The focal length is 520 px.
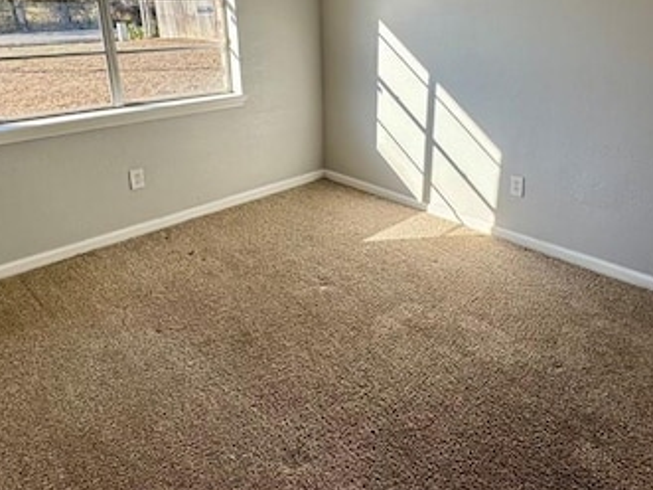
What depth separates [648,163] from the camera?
2338 millimetres

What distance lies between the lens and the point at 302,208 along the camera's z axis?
11.9 ft

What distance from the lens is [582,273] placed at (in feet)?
8.82

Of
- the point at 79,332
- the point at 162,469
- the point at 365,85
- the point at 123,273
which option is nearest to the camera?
the point at 162,469

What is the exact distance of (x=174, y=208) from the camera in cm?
342

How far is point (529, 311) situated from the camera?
2408 millimetres

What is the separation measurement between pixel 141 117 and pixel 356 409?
6.88 ft

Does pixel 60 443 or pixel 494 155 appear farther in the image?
pixel 494 155

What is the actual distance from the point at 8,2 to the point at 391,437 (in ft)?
8.59

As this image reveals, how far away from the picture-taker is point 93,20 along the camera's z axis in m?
2.78

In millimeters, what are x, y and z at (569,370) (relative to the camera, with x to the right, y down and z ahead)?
(949, 470, 2036)

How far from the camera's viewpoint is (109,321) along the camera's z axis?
8.14 feet

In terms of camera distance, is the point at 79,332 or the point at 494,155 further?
the point at 494,155

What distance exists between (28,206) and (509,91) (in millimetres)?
2638

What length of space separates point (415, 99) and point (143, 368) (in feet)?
7.20

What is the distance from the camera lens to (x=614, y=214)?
8.34 ft

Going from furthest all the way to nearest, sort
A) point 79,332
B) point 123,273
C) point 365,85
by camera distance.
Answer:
point 365,85, point 123,273, point 79,332

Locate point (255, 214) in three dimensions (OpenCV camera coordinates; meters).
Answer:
(-0.46, -0.23, 3.55)

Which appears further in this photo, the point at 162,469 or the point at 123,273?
the point at 123,273

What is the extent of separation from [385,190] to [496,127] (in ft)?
3.47

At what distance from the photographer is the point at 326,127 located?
158 inches

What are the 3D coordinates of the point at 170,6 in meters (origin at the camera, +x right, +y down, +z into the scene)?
(-0.93, -1.45, 3.05)

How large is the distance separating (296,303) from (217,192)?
1.37m
